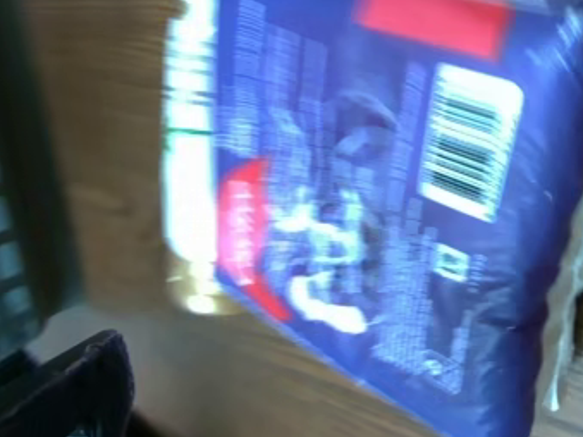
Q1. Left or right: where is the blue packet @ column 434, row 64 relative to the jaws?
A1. For the blue packet @ column 434, row 64, it's right.

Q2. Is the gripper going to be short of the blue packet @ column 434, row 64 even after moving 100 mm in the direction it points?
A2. no

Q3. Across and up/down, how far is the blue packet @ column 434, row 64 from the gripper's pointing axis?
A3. Move 13 mm to the right and 39 mm up.

